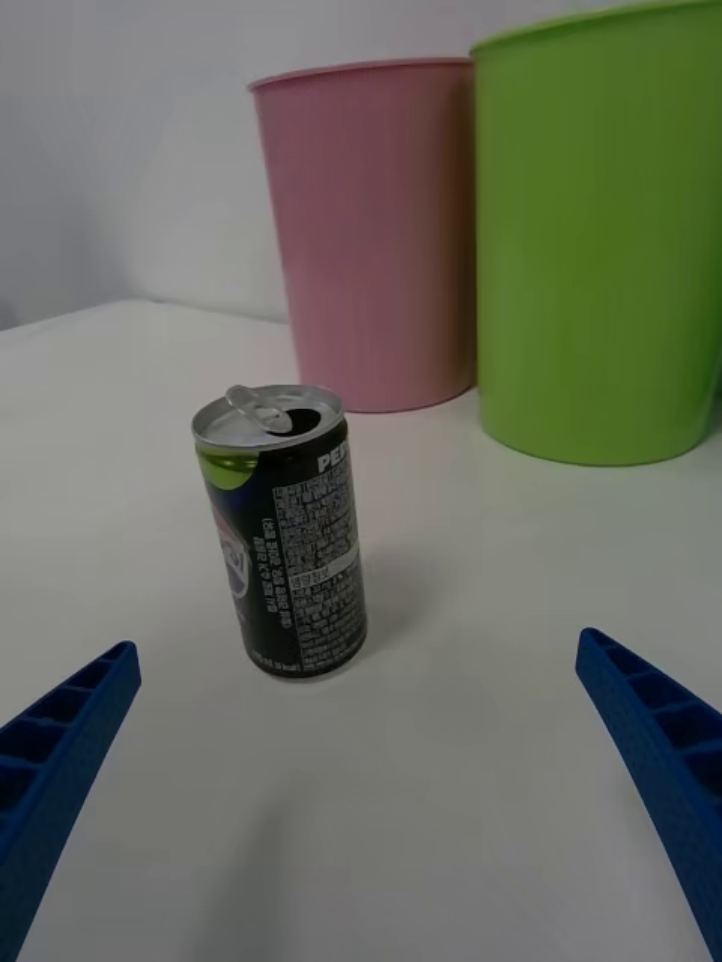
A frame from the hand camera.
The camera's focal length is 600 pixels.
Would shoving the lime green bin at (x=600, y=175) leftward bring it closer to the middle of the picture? Yes
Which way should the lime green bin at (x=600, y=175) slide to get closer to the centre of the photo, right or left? Left
